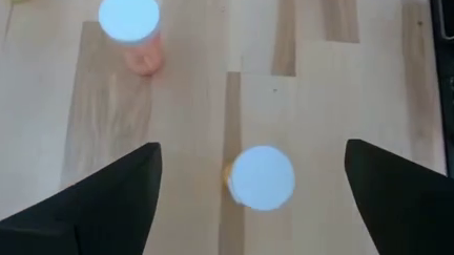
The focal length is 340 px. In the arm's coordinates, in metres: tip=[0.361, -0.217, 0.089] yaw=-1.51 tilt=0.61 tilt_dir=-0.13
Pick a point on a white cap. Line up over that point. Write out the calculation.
White cap: pixel (261, 183)
Where the gripper would land: (236, 162)
Gap right in the image ≈ 0.010 m
Gap up in the image ≈ -0.009 m
Image right, in the arm's axes = (cos(yaw), sin(yaw)) = (cos(-1.51), sin(-1.51)) = (0.061, -0.998)
Image up, in the arm's axes = (-sin(yaw), cos(yaw)) = (0.998, 0.061)
Move = gap right · image right + gap up · image up = 0.010 · (0.061, -0.998) + (-0.009) · (0.998, 0.061) = (-0.008, -0.011) m
New position = tip + move = (0.361, -0.217) + (-0.008, -0.011) = (0.353, -0.228) m
Distance to move = √((-0.008)² + (-0.011)²) = 0.014 m
Already lined up (within 0.02 m)? 0.014 < 0.02, so yes
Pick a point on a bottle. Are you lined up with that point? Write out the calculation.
Bottle: pixel (129, 7)
Where the gripper would land: (236, 162)
Gap right in the image ≈ -0.046 m
Gap up in the image ≈ 0.067 m
Image right, in the arm's axes = (cos(yaw), sin(yaw)) = (cos(-1.51), sin(-1.51)) = (0.061, -0.998)
Image up, in the arm's axes = (-sin(yaw), cos(yaw)) = (0.998, 0.061)
Move = gap right · image right + gap up · image up = -0.046 · (0.061, -0.998) + 0.067 · (0.998, 0.061) = (0.064, 0.050) m
New position = tip + move = (0.361, -0.217) + (0.064, 0.050) = (0.425, -0.167) m
Distance to move = √(0.064² + 0.050²) = 0.081 m
Lined up (within 0.02 m)? 0.081 ≥ 0.02, so no
